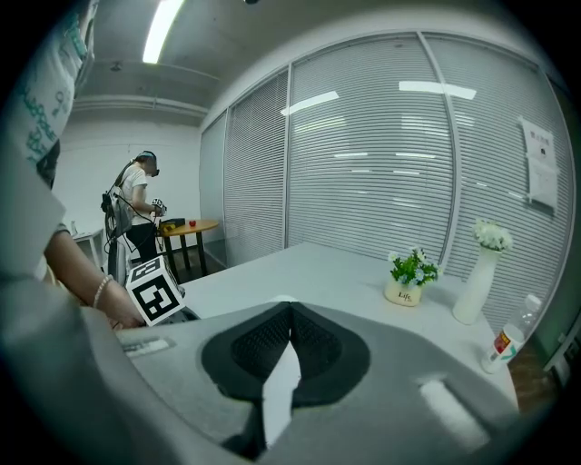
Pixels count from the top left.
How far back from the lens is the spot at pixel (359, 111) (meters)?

0.67

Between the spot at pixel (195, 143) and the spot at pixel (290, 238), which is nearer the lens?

spot at pixel (290, 238)

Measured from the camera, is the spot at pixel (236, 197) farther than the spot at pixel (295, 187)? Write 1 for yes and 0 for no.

1

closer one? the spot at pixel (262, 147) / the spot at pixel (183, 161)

spot at pixel (262, 147)

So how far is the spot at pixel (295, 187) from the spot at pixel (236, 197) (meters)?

0.88

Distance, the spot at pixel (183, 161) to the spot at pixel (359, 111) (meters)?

3.04

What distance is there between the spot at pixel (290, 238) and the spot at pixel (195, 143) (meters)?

2.93

